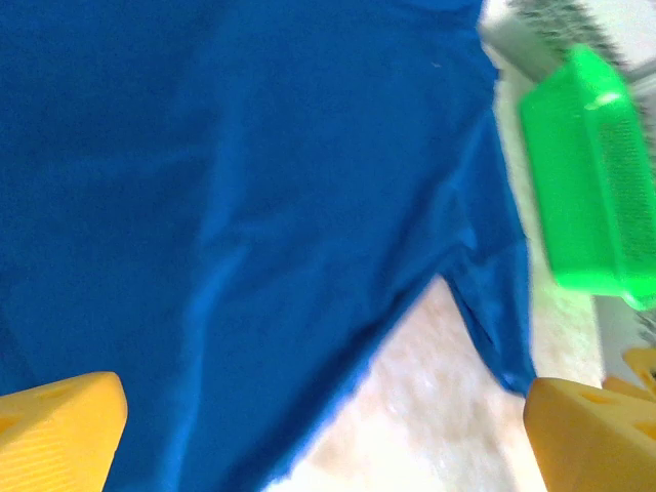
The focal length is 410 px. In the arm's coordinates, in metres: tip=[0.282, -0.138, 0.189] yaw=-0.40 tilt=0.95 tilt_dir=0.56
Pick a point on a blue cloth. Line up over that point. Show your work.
Blue cloth: at (240, 179)
Spot straight below the gripper: (130, 373)
Offset right in the picture ≈ 0.054 m
Offset up in the picture ≈ 0.131 m
Picture right, in the arm's axes = (cos(yaw), sin(yaw)) = (cos(-0.40), sin(-0.40)) = (0.921, -0.389)
Picture up, in the arm's axes = (-sin(yaw), cos(yaw)) = (0.389, 0.921)
Move = offset right × picture right + offset up × picture up = 0.054 × (0.921, -0.389) + 0.131 × (0.389, 0.921) = (0.101, 0.100) m
Goal = tip + move = (0.282, -0.138) + (0.101, 0.100) = (0.383, -0.038) m
Distance to move = √(0.101² + 0.100²) = 0.142 m
Lined up to begin with (within 0.02 m)? 0.142 ≥ 0.02, so no
